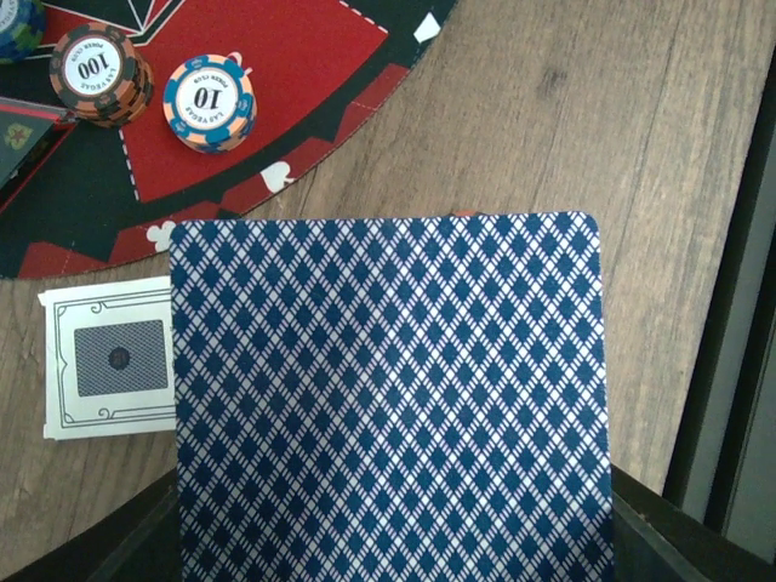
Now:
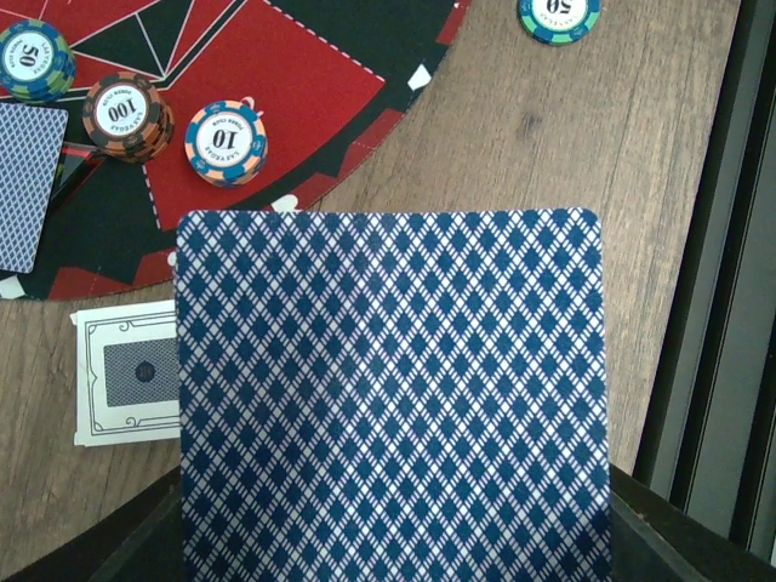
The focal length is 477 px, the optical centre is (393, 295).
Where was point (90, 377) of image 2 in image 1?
[59, 364]
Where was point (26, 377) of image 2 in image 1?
out of view
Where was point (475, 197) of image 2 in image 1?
[490, 163]
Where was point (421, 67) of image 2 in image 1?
[429, 16]
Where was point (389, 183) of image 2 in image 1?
[393, 148]
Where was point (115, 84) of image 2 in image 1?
[85, 36]
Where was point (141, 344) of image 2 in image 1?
[115, 328]
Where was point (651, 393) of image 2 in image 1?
[689, 387]
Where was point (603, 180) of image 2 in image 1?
[636, 143]
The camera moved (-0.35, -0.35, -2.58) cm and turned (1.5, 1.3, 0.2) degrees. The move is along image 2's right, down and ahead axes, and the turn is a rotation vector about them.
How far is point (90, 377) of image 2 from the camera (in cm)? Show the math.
Match in image 1: (59, 364)
Lens distortion: small
Corrected for the turn = (59, 364) rotated by (-1.5, -1.3, -0.2) degrees = (41, 379)
Disparity in x = 41 - 90 = -49 px
Pixels from centre = 41 - 393 = -352 px
Depth = (focal length * move right - pixels from centre * move ahead) / disparity = (477 * (-0.35) - (-352) * (-2.58)) / (-49) = (-166.95 - 908.16) / (-49) = -1075.11 / (-49) = 21.9 cm
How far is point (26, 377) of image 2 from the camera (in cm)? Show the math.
Match in image 1: out of view, so can't triangulate
Depth by eye: about 24.4 cm
